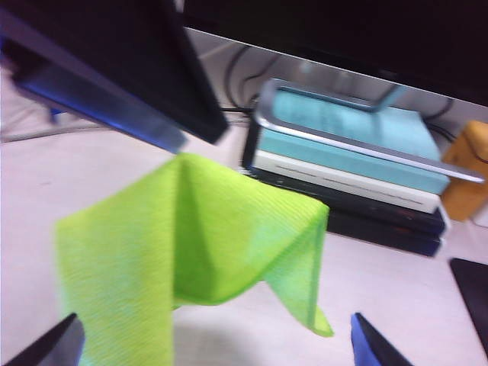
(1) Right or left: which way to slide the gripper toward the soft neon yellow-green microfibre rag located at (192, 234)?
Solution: Should be left.
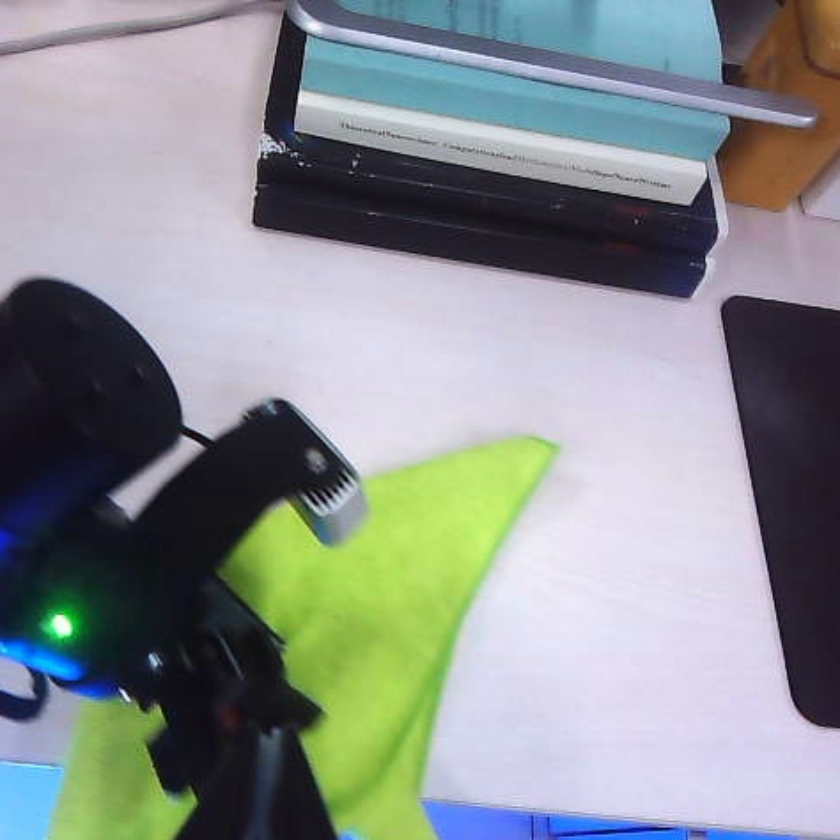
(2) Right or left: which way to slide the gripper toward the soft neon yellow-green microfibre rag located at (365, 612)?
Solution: Should be right.
